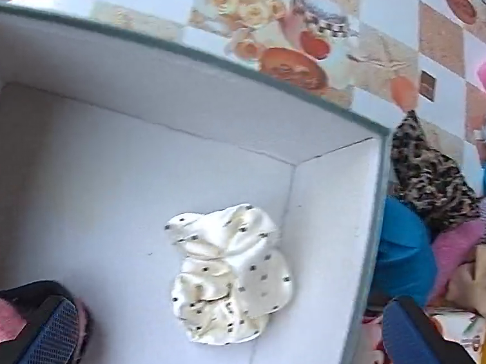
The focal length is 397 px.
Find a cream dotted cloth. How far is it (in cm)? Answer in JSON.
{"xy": [229, 274], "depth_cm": 20.8}
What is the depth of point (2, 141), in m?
0.21
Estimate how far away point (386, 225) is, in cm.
19.6
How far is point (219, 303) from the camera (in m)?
0.21
